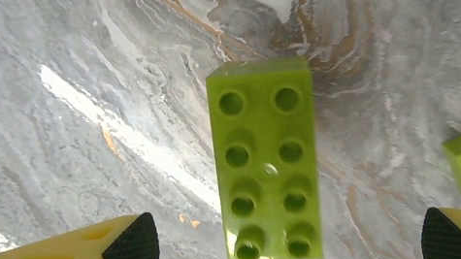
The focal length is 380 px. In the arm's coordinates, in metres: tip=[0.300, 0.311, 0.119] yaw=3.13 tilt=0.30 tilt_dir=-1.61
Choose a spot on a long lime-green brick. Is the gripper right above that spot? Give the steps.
Long lime-green brick: at (264, 160)
Going straight down, the gripper lands at: (287, 190)
Error right in the image ~ -0.006 m
Error up in the image ~ 0.010 m
Image right, in the arm's axes = (cos(yaw), sin(yaw)) = (cos(3.13), sin(3.13)) = (-1.000, 0.012)
Image up, in the arm's axes = (-sin(yaw), cos(yaw)) = (-0.012, -1.000)
Move = error right * image right + error up * image up = -0.006 * (-1.000, 0.012) + 0.010 * (-0.012, -1.000) = (0.006, -0.010) m
Target = tip + move = (0.300, 0.311) + (0.006, -0.010) = (0.306, 0.301) m
Length of the move = sqrt(0.006**2 + (-0.010)**2) = 0.012 m
Lined up (within 0.02 m)? 0.012 < 0.02, so yes
